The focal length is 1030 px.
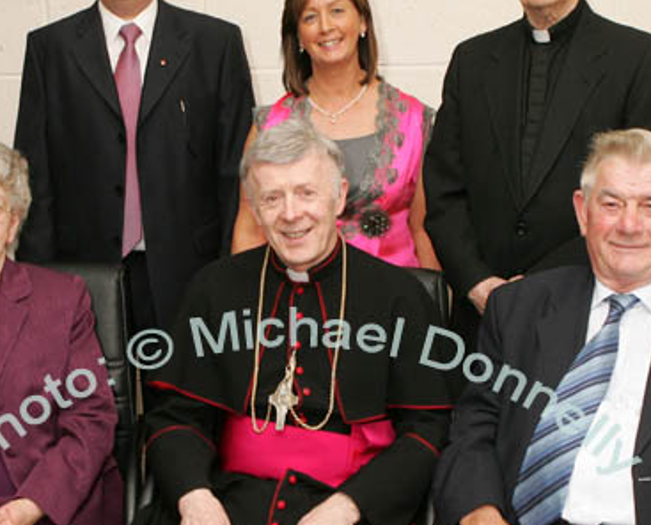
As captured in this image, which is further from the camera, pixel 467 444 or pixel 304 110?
pixel 304 110

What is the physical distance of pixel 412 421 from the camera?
2.09 metres

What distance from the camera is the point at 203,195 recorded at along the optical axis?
2.72 metres

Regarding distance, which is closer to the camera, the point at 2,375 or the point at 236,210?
the point at 2,375

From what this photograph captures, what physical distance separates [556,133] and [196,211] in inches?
37.7

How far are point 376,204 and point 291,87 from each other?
0.38 meters

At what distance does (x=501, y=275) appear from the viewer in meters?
2.42

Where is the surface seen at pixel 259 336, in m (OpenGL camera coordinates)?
(-0.14, -0.15, -2.15)

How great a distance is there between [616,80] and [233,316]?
1006 mm

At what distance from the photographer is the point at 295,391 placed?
6.90 ft

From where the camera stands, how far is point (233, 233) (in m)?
2.66

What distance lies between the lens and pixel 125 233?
270 cm

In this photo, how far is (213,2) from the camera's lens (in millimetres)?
3116

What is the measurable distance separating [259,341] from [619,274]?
0.74 m

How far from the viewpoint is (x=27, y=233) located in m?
2.71

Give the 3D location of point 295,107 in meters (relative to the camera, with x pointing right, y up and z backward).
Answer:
(-0.08, 0.39, -2.60)

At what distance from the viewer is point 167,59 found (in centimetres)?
266

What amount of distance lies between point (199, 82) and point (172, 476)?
3.65ft

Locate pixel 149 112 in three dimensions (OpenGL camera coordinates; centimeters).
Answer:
(-45, 39, -265)

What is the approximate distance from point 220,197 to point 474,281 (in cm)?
77

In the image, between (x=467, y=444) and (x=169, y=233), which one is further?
(x=169, y=233)
